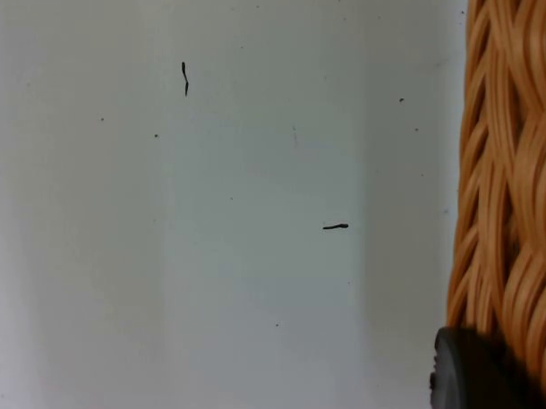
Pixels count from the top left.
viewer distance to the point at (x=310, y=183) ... 26 centimeters
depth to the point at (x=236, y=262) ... 25 centimeters
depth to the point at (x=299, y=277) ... 27 centimeters
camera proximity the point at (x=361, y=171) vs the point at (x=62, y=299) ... the point at (x=62, y=299)
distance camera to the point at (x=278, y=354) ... 27 centimeters
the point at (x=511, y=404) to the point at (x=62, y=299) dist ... 19 centimeters
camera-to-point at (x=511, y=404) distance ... 9 centimeters
